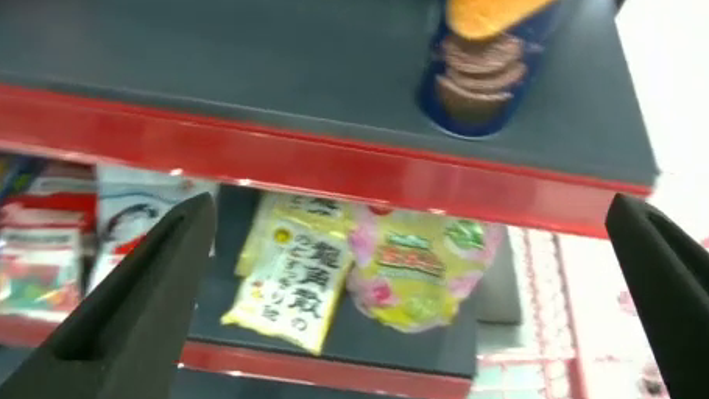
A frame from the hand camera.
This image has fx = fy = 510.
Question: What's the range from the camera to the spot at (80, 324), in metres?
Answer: 0.082 metres, roughly.

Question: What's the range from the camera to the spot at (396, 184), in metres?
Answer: 0.315 metres, roughly.

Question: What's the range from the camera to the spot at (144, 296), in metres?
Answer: 0.090 metres, roughly.

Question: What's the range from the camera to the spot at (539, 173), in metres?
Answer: 0.307 metres, roughly.

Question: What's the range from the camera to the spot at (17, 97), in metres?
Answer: 0.307 metres, roughly.

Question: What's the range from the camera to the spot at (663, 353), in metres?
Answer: 0.097 metres, roughly.

